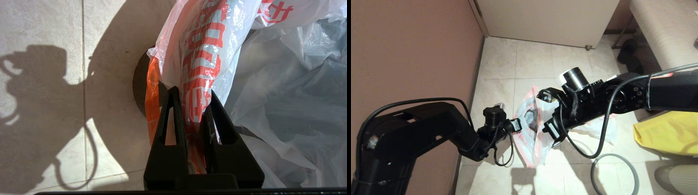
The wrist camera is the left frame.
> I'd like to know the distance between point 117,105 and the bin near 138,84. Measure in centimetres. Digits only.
5.8
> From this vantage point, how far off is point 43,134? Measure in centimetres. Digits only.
29.7
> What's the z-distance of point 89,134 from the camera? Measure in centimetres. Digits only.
32.6
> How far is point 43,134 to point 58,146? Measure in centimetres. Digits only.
3.1
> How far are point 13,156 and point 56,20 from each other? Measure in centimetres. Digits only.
23.1
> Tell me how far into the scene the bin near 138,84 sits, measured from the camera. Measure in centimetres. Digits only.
34.9
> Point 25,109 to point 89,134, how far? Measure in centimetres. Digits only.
10.4
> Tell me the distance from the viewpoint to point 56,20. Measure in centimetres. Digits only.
29.1
